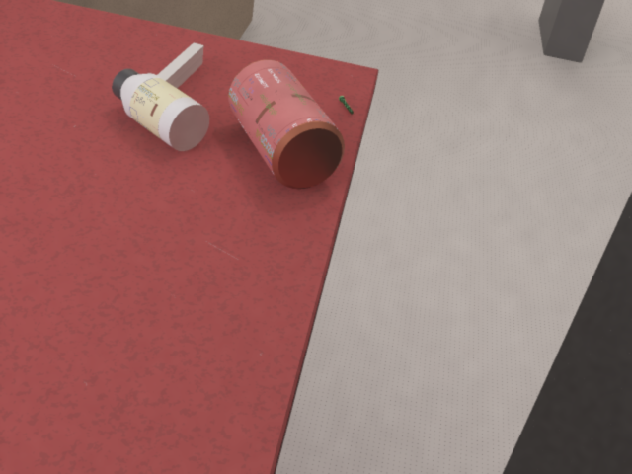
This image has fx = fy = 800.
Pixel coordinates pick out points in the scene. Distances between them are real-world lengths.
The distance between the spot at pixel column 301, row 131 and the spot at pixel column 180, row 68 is 20.9cm.
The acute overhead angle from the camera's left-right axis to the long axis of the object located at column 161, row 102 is 44 deg.
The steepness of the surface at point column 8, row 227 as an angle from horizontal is 0 deg.
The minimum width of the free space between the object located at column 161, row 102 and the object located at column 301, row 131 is 2.7cm.
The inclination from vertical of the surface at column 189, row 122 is 0 deg.
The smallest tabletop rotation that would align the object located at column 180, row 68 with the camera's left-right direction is 74 deg.
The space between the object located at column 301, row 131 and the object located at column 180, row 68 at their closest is 7.1cm.
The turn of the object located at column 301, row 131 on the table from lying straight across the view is 67 deg.
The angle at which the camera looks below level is 36 deg.
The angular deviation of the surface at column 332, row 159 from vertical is 0 deg.
